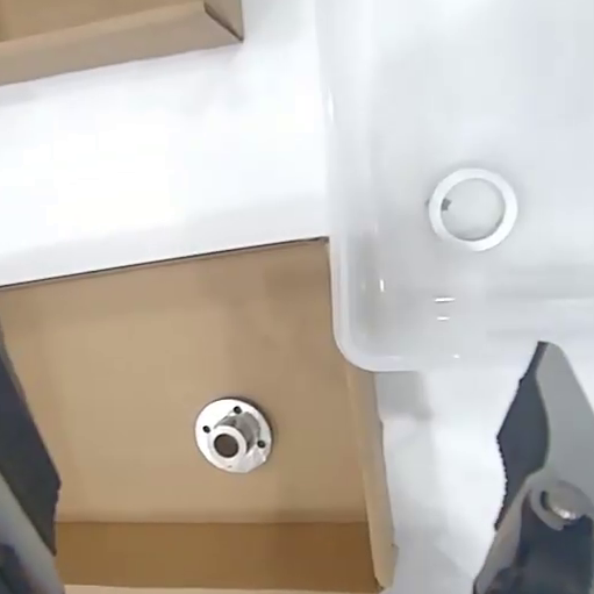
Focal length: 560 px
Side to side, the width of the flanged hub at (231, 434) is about 56 millimetres.
